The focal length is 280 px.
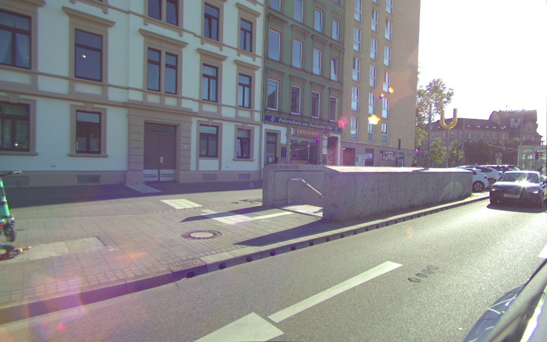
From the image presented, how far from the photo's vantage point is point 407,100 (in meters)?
33.4

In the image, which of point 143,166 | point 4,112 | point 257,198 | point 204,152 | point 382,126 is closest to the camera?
point 257,198

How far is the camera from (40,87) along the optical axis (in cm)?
1186

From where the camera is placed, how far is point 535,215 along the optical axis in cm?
899

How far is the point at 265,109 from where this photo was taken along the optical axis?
1973 centimetres

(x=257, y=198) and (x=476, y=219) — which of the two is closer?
(x=476, y=219)

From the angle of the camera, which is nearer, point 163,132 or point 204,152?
point 163,132

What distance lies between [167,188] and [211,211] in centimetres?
571

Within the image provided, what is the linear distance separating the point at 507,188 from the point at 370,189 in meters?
7.89

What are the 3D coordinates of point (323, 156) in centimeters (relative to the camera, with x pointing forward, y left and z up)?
(2390, -453, 95)

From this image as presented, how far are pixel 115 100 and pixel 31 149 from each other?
3904 millimetres

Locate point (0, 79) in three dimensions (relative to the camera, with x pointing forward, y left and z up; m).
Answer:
(11.03, 10.52, 3.31)

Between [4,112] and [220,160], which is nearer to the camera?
[4,112]

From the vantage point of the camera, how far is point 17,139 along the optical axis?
11956mm

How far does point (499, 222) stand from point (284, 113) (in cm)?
1522

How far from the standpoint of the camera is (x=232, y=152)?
1814 centimetres

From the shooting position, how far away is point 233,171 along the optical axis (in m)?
18.1

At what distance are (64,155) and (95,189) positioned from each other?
2.46 m

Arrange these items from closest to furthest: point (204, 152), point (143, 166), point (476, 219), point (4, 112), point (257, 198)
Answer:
point (476, 219)
point (257, 198)
point (4, 112)
point (143, 166)
point (204, 152)

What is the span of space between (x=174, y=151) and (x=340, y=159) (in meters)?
15.2

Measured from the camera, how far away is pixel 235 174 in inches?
717

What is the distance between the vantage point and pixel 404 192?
30.6 feet

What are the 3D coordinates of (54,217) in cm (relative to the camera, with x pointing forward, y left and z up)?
(693, 527, -118)
